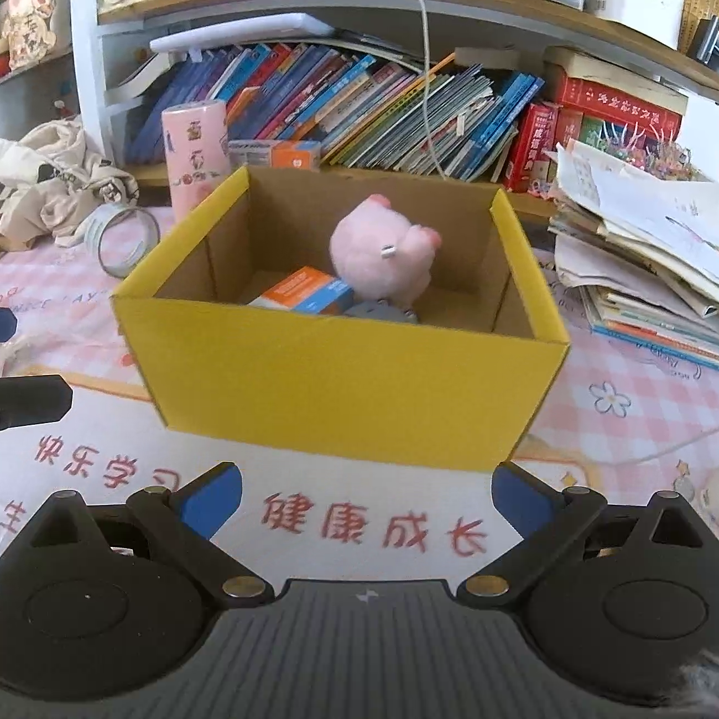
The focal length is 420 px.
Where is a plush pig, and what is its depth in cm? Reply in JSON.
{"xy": [383, 255], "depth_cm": 28.5}
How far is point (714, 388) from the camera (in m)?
0.338
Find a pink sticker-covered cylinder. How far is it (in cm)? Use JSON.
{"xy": [195, 136], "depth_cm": 40.2}
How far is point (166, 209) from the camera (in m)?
0.537
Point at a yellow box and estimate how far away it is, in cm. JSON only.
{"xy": [447, 390], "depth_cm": 21.2}
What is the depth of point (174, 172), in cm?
43.4
